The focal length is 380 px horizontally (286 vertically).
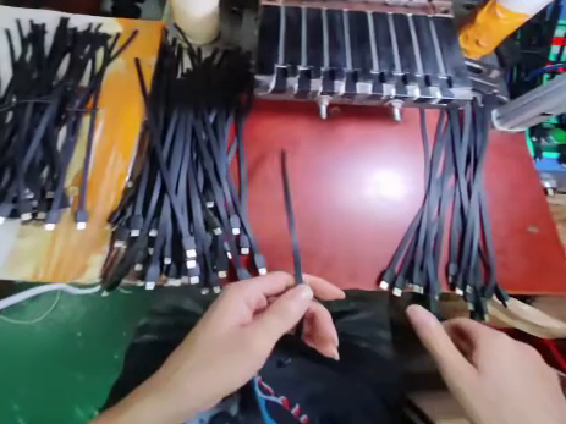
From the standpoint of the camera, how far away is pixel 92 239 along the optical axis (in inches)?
14.50

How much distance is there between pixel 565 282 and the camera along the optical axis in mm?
433

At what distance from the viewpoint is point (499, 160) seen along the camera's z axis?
1.519 feet

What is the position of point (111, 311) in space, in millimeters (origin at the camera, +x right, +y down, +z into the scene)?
(-476, 340, 1183)

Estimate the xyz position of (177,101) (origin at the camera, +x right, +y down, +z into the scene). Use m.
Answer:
(-0.119, -0.160, 0.394)

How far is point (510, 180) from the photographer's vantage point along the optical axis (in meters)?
0.463

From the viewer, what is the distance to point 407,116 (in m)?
0.441

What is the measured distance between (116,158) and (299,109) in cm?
21.3

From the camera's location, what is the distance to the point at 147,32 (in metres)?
0.402

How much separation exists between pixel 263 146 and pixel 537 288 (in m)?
0.318

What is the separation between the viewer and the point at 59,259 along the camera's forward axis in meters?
0.367

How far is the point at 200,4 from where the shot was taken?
1.127 feet

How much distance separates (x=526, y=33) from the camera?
1.742 ft

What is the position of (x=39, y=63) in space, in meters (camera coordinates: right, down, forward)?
(-0.280, -0.217, 0.376)

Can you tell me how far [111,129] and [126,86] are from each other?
6.9cm
